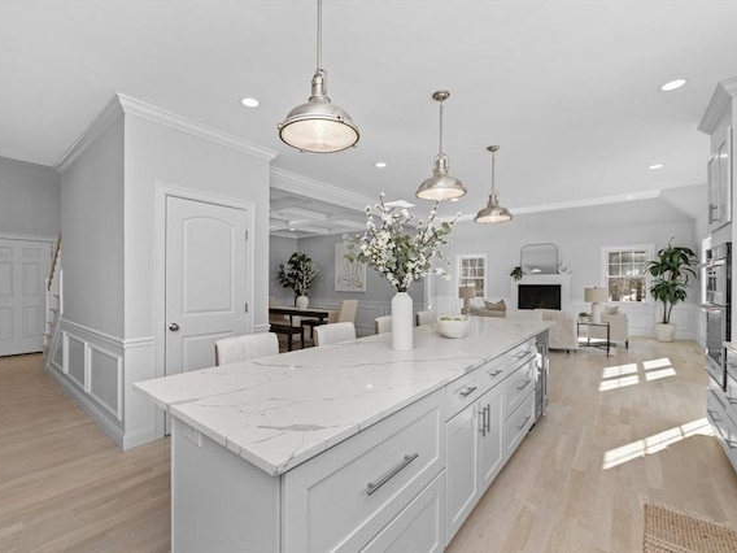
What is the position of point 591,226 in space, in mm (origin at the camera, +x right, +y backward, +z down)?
(5155, -8866, -1166)

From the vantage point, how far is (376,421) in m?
1.19

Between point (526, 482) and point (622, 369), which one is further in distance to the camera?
point (622, 369)

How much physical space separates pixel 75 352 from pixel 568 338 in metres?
7.01

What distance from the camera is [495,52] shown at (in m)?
2.38

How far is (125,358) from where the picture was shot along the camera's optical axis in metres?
2.86

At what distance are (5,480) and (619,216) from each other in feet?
32.4

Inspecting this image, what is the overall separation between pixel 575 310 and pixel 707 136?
591cm

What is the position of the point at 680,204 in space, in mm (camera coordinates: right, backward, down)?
(5273, -6521, -1224)

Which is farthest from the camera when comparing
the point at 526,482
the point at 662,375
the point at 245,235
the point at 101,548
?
the point at 662,375

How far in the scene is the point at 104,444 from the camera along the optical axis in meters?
2.87

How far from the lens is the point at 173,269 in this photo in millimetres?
3165

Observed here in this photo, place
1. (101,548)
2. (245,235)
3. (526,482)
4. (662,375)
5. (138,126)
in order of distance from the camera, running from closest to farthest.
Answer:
1. (101,548)
2. (526,482)
3. (138,126)
4. (245,235)
5. (662,375)

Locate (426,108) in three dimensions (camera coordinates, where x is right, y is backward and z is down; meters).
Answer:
(0.47, -3.12, -1.40)

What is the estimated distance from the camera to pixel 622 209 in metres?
7.73

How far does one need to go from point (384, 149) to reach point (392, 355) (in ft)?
8.93

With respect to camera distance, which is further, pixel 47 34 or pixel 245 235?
pixel 245 235

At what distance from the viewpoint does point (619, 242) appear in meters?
8.72

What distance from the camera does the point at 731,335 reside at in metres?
2.79

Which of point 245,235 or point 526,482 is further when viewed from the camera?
point 245,235

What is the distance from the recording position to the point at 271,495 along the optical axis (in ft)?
3.18

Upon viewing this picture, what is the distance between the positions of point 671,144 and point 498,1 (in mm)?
3323

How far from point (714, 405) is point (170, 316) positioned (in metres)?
4.36
